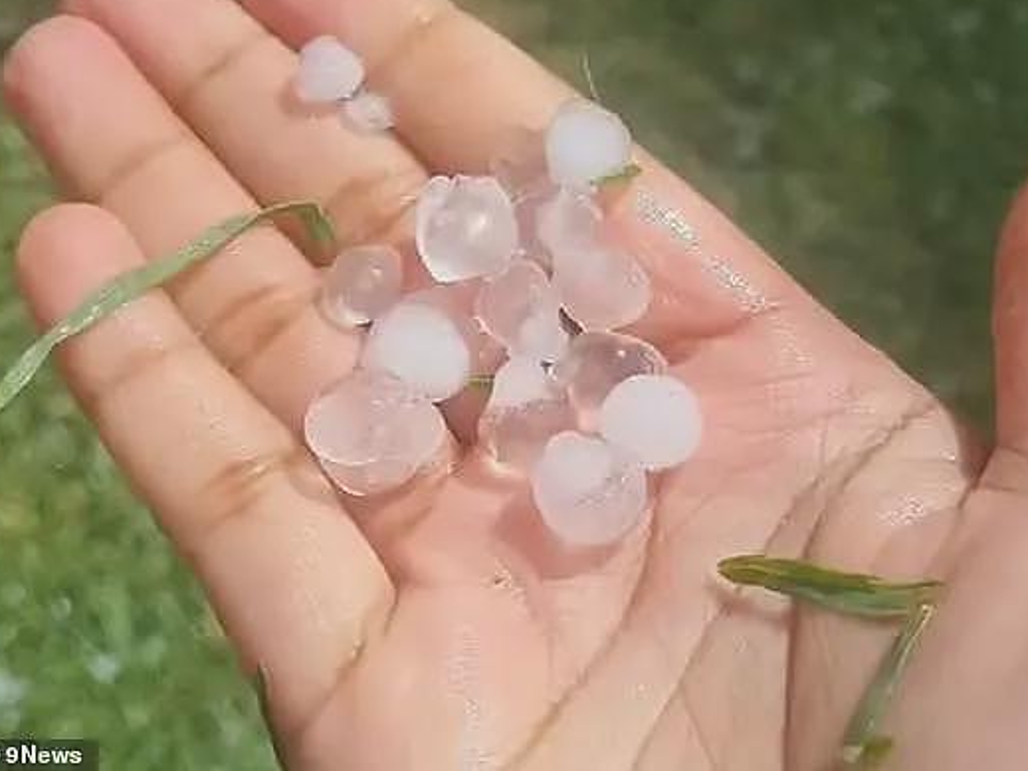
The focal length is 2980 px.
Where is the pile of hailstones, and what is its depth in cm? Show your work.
Pixel: (502, 328)
Edge pixels: (331, 38), (616, 538)
Size in pixels = sqrt((616 - 331)^2 + (538 - 38)^2) = 576 px
Actual size: about 7.1 cm
Depth = focal length * actual size / size in pixels = 2980 * 7.1 / 576 = 36.7 cm
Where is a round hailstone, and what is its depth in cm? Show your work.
Pixel: (373, 433)
Edge pixels: (304, 429), (444, 437)
Size in pixels = sqrt((444 - 304)^2 + (437 - 429)^2) = 140 px
Actual size: about 1.7 cm
Depth = focal length * actual size / size in pixels = 2980 * 1.7 / 140 = 36.2 cm
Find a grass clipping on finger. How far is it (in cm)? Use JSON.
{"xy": [151, 280], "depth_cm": 37.6}
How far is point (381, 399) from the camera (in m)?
0.36
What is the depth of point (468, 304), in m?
0.38
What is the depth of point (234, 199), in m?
0.39
